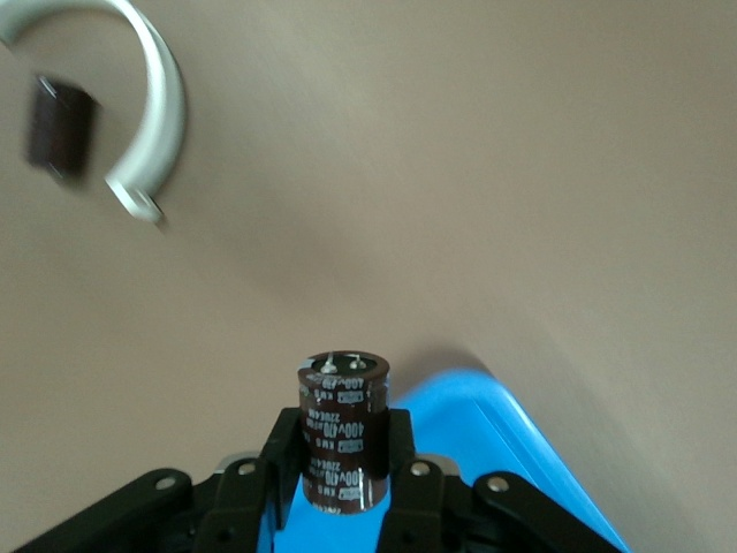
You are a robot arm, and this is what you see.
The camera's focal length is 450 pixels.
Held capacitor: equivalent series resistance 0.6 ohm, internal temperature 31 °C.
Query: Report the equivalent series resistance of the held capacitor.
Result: 0.6 ohm
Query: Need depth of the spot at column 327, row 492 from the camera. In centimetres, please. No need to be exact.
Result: 14 cm
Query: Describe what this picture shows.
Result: Black gripper jaws hold a dark brown cylindrical capacitor over a blue plastic object on a beige surface, with a pale curved piece and another dark brown object at the upper left.
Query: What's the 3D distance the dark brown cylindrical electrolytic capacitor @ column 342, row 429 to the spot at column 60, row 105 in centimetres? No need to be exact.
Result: 30 cm
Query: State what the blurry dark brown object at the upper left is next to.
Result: It is next to a pale, curved, C-shaped piece.
